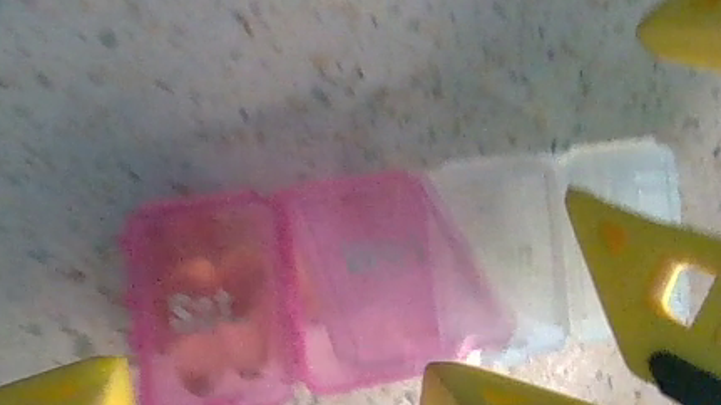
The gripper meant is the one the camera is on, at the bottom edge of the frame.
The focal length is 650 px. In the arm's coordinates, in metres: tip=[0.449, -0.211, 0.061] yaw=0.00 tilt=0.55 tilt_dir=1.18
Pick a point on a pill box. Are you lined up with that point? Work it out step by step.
Pill box: at (358, 283)
Going straight down, the gripper lands at: (243, 350)
Gap right in the picture ≈ 0.020 m
Gap up in the picture ≈ 0.012 m
Picture right, in the arm's axes = (cos(yaw), sin(yaw)) = (cos(0.00), sin(0.00)) = (1.000, 0.000)
Picture up, in the arm's axes = (-sin(yaw), cos(yaw)) = (0.000, 1.000)
Move = gap right × picture right + gap up × picture up = 0.020 × (1.000, 0.000) + 0.012 × (0.000, 1.000) = (0.020, 0.012) m
Target = tip + move = (0.449, -0.211) + (0.020, 0.012) = (0.469, -0.199) m
Length of the move = √(0.020² + 0.012²) = 0.023 m
Lined up (within 0.02 m)? 0.023 ≥ 0.02, so no
